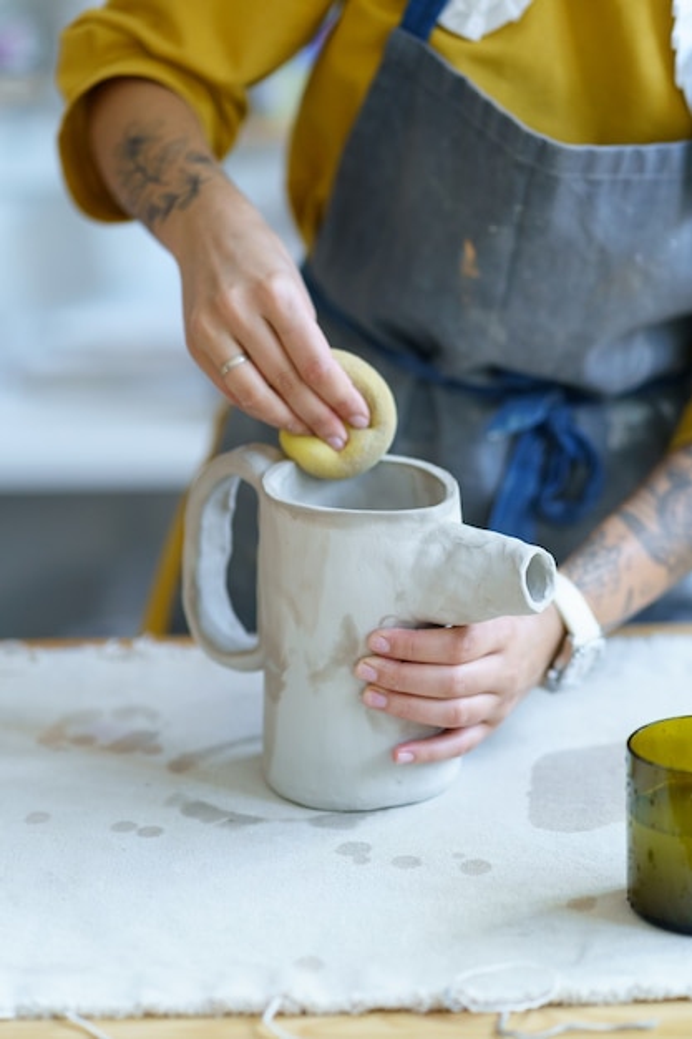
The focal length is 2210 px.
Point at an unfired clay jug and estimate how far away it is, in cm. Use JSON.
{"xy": [339, 604], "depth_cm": 125.1}
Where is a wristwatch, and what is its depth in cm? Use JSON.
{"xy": [575, 639], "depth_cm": 138.0}
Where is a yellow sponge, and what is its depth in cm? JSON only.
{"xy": [357, 439], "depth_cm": 130.6}
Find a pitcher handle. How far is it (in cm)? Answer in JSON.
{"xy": [218, 555], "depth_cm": 137.6}
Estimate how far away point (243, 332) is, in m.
1.339
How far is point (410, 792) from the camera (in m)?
1.290
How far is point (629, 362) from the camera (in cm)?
156.4
